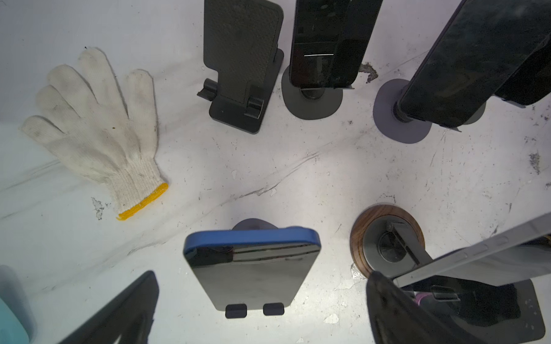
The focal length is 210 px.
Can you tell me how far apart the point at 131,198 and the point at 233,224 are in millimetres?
128

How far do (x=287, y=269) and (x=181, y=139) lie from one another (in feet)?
0.70

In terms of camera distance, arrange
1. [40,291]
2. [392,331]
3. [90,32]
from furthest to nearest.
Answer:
[90,32], [40,291], [392,331]

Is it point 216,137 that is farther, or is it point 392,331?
point 216,137

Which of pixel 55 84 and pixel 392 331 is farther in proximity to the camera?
pixel 55 84

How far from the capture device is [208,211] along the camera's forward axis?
0.860 ft

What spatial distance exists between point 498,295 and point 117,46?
57.6 centimetres

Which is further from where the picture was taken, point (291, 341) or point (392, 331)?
point (291, 341)

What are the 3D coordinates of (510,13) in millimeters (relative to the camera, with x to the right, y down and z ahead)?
(182, -115, 167)

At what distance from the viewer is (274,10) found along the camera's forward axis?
16.1 centimetres

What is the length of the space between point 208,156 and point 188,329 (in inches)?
7.86

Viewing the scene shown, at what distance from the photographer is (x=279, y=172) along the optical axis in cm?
27.2

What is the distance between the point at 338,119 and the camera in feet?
0.93

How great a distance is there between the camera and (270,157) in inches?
10.74

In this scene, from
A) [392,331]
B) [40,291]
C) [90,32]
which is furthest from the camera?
[90,32]

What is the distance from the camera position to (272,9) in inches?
6.33

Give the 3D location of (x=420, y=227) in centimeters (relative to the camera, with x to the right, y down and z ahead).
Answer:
(18.4, 6.6, 27.6)

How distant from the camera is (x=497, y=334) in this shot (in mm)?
272

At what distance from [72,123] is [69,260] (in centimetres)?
16.2

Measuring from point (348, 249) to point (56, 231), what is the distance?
36.9cm

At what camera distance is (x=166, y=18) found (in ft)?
0.90

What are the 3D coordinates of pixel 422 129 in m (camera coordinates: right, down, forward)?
(0.199, -0.054, 0.290)

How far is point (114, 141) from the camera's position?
0.25m
